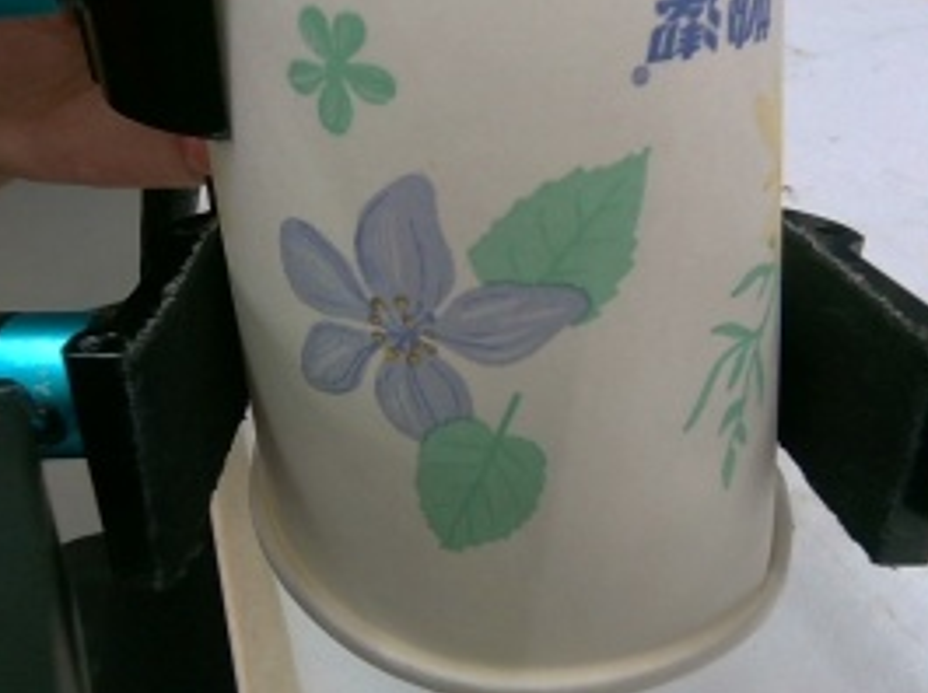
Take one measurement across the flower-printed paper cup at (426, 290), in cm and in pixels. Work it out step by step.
Real span ≈ 6.0 cm
Edge pixels: (237, 293), (776, 287)
Span in the image = √((776 − 237)² + (293 − 287)²) = 539 px
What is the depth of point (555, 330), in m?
0.075
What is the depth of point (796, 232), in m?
0.098
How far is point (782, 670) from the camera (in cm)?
17.9
